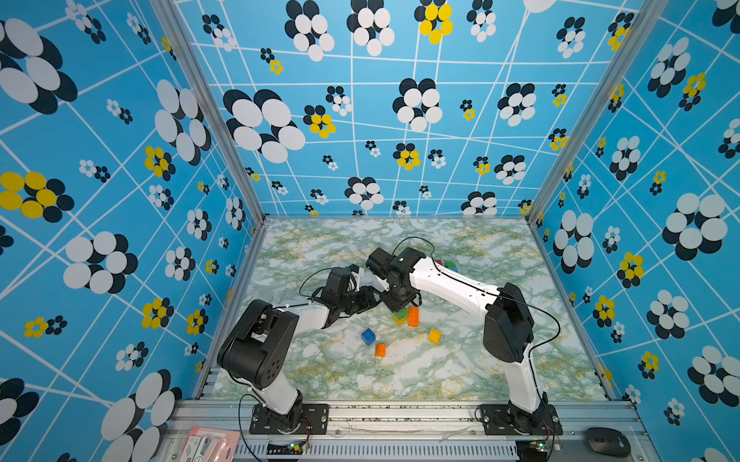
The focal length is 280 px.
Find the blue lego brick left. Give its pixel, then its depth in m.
(368, 337), 0.860 m
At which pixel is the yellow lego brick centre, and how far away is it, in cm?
(435, 335), 88.4 cm
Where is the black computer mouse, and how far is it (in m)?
(604, 441), 0.701 m
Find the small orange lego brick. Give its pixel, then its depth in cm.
(381, 349), 84.9 cm
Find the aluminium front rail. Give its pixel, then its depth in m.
(438, 431), 0.739 m
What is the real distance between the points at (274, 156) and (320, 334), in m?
0.66
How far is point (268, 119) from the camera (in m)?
0.94
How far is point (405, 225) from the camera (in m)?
1.21
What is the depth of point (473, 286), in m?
0.55
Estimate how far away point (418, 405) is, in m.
0.79
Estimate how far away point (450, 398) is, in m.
0.79
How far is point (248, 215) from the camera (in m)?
1.18
